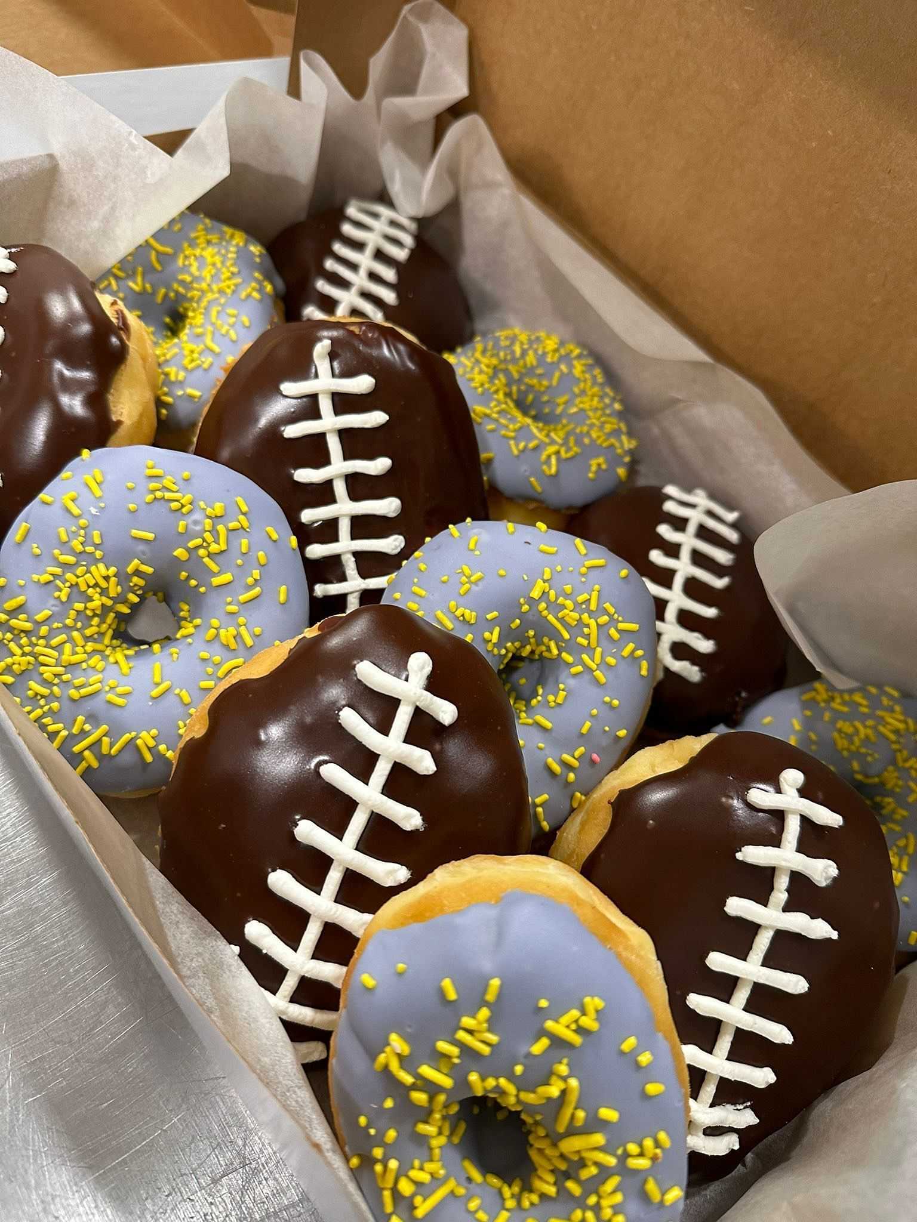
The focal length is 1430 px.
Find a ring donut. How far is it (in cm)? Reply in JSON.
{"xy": [547, 644], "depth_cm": 38.1}
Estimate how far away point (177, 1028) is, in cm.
30.6
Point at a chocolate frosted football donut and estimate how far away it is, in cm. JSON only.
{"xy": [339, 793], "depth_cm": 32.6}
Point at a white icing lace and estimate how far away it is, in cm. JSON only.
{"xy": [351, 840], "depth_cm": 32.1}
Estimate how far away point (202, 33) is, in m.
0.467
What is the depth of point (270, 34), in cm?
46.5
